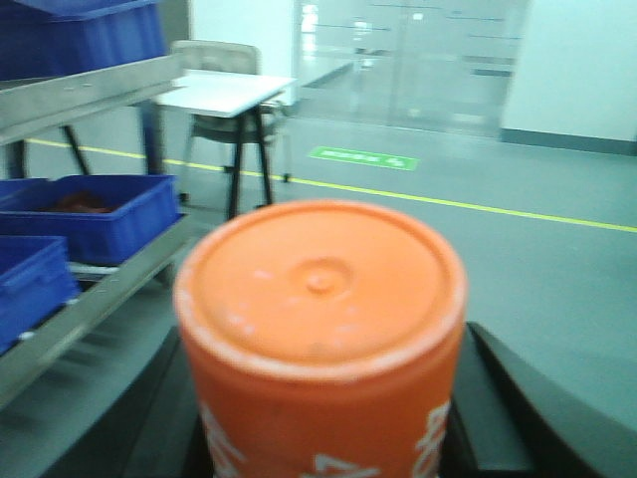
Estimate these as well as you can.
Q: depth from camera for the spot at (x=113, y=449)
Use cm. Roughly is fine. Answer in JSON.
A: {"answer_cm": 7}
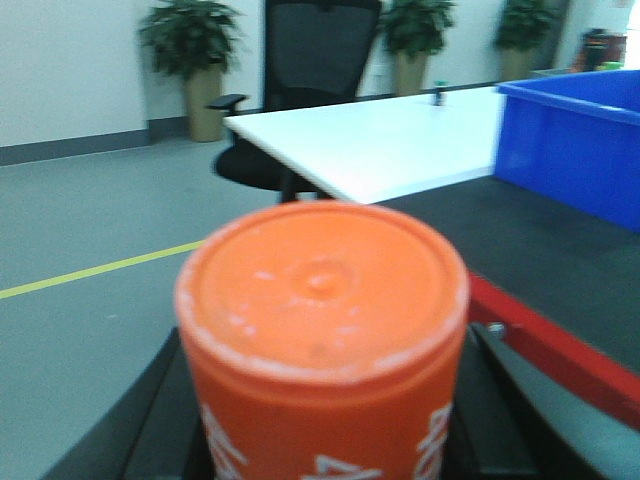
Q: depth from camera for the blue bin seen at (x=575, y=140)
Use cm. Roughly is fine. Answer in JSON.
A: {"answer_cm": 76}
